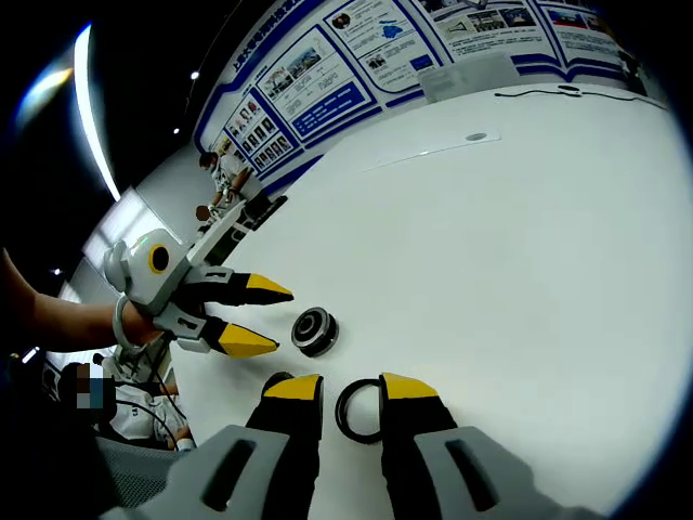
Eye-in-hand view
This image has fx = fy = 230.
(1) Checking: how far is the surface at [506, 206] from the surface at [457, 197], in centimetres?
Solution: 6.2 cm
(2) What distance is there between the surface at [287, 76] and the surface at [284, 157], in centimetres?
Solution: 123.6 cm
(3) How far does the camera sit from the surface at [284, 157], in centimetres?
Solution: 285.2 cm
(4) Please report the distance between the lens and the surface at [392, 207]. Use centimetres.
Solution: 29.2 cm
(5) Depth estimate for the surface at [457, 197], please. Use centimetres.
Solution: 23.0 cm
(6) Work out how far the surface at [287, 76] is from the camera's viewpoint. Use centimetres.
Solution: 176.2 cm
